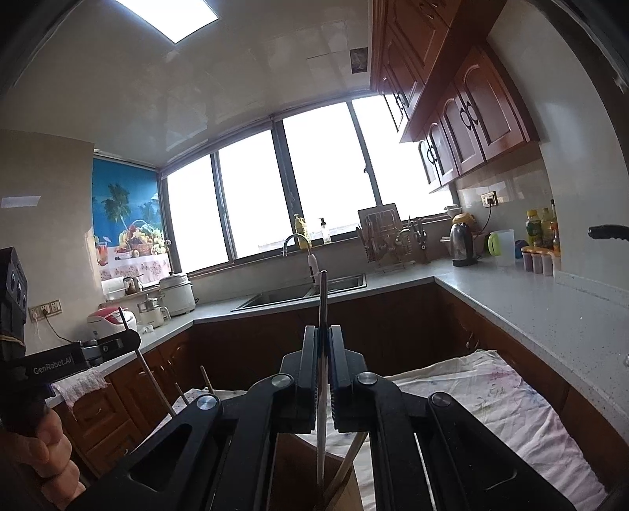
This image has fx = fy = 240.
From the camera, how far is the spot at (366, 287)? 1.28 m.
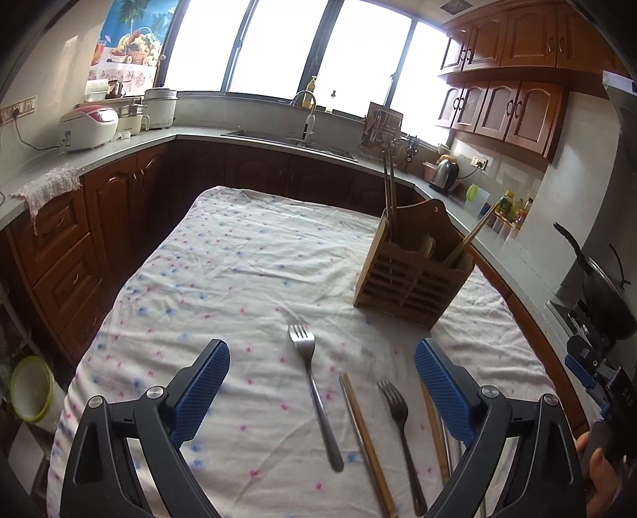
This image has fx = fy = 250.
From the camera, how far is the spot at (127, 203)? 0.92 m.
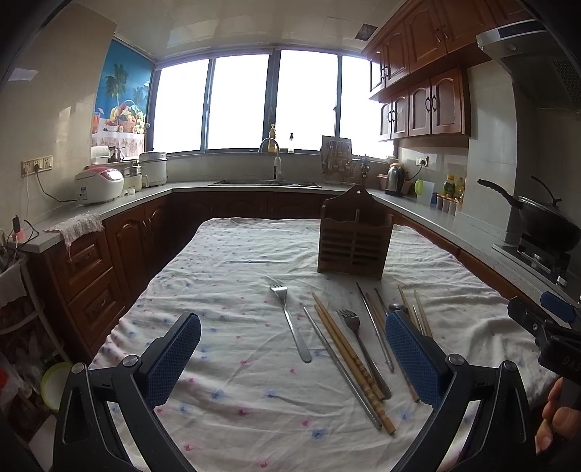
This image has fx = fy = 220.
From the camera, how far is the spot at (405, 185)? 1.84 m.
